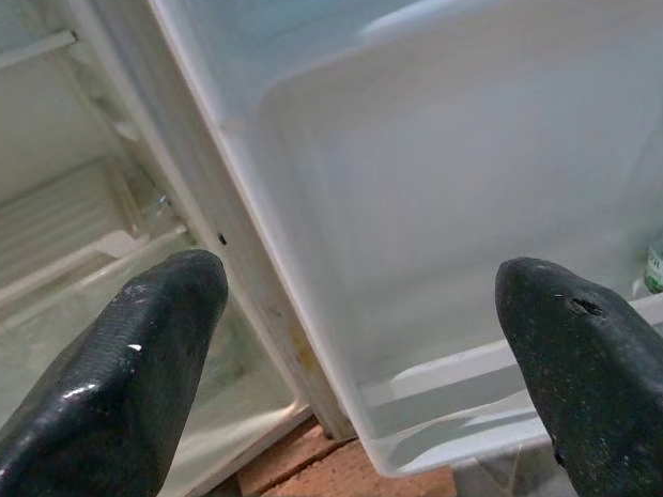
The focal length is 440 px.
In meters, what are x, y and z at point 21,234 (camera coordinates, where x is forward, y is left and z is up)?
(0.456, 0.331, 0.015)

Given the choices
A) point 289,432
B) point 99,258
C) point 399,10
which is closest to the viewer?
point 399,10

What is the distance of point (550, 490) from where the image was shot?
587 mm

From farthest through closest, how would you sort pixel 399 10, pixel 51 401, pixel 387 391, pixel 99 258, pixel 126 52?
pixel 99 258 > pixel 387 391 > pixel 126 52 > pixel 399 10 > pixel 51 401

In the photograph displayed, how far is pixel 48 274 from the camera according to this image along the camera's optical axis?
1.262 feet

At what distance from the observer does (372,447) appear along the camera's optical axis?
1.127 ft

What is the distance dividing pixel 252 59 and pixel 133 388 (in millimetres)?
163

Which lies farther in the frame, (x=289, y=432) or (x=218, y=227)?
(x=289, y=432)

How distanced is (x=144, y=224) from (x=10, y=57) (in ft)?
0.541

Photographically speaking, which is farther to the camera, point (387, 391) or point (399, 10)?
point (387, 391)

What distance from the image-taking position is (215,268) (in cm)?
9.7

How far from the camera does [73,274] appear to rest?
393 mm

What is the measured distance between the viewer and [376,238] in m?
0.329

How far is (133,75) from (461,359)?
293 millimetres

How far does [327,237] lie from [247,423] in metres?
0.310

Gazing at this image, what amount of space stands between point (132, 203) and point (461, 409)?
1.210ft

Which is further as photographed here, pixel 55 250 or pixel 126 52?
pixel 55 250

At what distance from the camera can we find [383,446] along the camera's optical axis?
1.141ft

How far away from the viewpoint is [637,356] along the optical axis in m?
0.060

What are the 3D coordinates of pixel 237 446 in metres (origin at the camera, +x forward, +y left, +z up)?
(0.494, 0.108, -0.230)

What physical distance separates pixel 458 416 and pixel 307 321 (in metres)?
0.175

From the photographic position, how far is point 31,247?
0.425 m

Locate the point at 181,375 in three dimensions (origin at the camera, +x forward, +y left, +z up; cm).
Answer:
(7.7, 2.7, -2.3)
